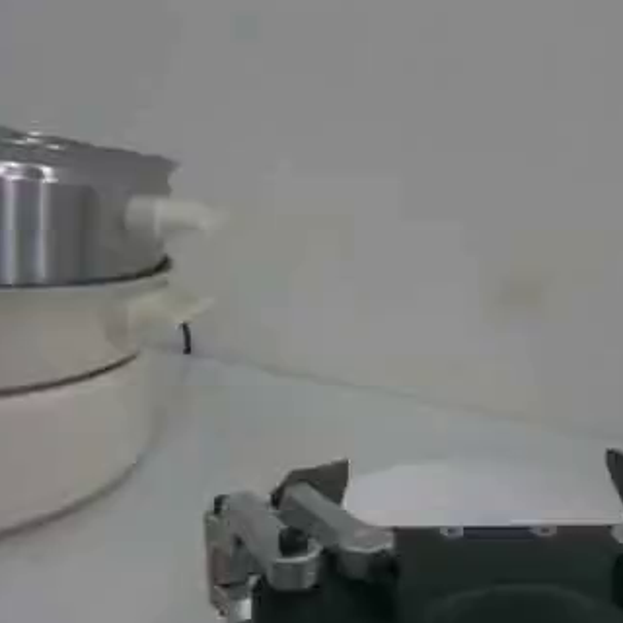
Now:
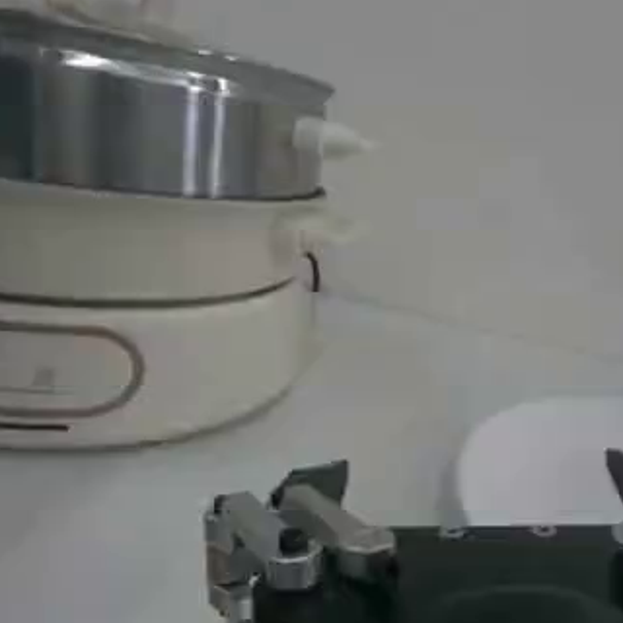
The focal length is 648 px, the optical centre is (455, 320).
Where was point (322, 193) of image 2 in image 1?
[163, 271]
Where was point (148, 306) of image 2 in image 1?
out of view
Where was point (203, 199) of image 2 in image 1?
[25, 287]
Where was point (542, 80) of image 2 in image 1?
[411, 147]
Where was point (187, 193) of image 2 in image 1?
[6, 282]
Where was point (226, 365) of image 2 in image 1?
[56, 453]
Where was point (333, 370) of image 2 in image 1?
[192, 443]
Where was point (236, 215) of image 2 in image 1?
[65, 299]
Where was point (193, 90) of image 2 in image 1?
[10, 179]
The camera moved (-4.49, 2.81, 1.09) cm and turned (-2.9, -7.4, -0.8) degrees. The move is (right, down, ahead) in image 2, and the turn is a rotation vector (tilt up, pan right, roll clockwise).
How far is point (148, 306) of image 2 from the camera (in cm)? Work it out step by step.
Same point in image 1: out of view, so can't triangulate
Depth ≈ 36.0 cm
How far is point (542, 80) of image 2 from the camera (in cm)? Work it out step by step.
Same point in image 1: (411, 147)
Lens distortion: small
With the camera's turn undone = (411, 147) rotated by (2.9, 7.4, 0.8) degrees = (497, 111)
Parallax in x = 497 − 542 = -45 px
Pixels from centre = 497 − 455 = 42 px
Depth = (focal length × move right − pixels from centre × move ahead) / parallax = (648 × (-4.49) − 42 × 1.09) / (-45) = (-2909.52 − 45.78) / (-45) = -2955.3 / (-45) = 65.7 cm
